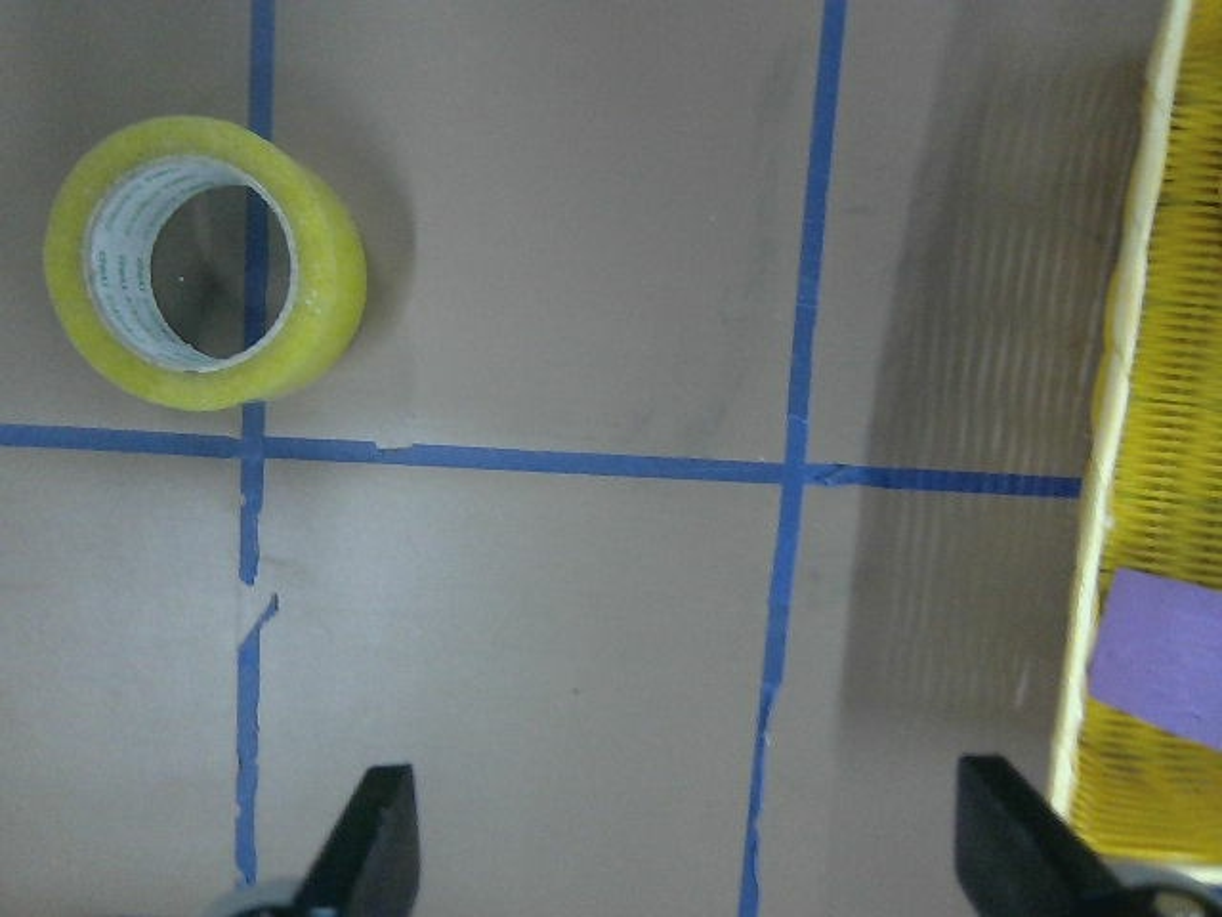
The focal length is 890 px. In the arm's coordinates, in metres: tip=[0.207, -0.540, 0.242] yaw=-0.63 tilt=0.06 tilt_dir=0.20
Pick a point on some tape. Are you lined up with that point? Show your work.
Tape: pixel (111, 209)
Spot straight below the gripper: (623, 556)
Gap right in the picture ≈ -0.196 m
Gap up in the picture ≈ 0.149 m
Picture right, in the arm's axes = (cos(yaw), sin(yaw)) = (cos(-0.63), sin(-0.63)) = (0.808, -0.589)
Picture up, in the arm's axes = (-sin(yaw), cos(yaw)) = (0.589, 0.808)
Move = gap right × picture right + gap up × picture up = -0.196 × (0.808, -0.589) + 0.149 × (0.589, 0.808) = (-0.071, 0.236) m
New position = tip + move = (0.207, -0.540) + (-0.071, 0.236) = (0.136, -0.304) m
Length of the move = √((-0.071)² + 0.236²) = 0.246 m
Lined up (within 0.02 m)? 0.246 ≥ 0.02, so no
